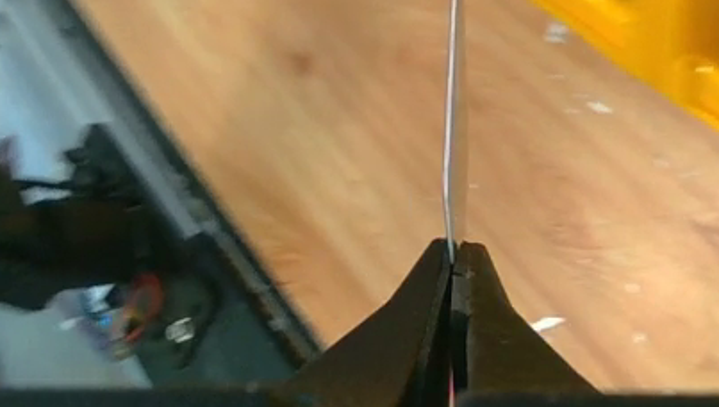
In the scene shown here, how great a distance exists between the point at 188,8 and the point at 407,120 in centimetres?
21.7

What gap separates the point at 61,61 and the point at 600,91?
1.626ft

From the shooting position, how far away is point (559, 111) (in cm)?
33.9

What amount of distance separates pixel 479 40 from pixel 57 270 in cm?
30.2

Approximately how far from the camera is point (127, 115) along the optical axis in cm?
60.4

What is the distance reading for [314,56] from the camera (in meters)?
0.453

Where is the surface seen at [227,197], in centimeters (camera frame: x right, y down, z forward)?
(-8.2, -0.5, 51.6)

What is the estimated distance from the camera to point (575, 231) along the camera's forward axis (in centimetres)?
33.5

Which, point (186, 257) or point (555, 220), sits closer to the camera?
point (555, 220)

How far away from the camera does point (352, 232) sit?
436 mm

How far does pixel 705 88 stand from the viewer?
0.814 feet

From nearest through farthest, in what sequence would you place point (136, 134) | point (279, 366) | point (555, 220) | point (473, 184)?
point (555, 220) → point (473, 184) → point (279, 366) → point (136, 134)

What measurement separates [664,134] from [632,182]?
2.5cm

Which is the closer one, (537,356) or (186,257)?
(537,356)

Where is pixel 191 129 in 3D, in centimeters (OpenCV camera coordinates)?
(-11.0, -5.1, 54.1)

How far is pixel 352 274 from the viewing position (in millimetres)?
437

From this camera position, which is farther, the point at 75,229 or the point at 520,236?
the point at 75,229

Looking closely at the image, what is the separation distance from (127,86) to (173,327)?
0.188 m

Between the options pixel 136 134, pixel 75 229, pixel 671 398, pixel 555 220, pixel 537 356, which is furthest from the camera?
pixel 136 134

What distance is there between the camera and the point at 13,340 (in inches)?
29.02

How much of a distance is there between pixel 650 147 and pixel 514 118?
70 millimetres

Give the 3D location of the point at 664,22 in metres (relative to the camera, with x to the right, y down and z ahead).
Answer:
(0.100, -0.060, 0.237)

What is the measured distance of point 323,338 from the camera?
45.5cm
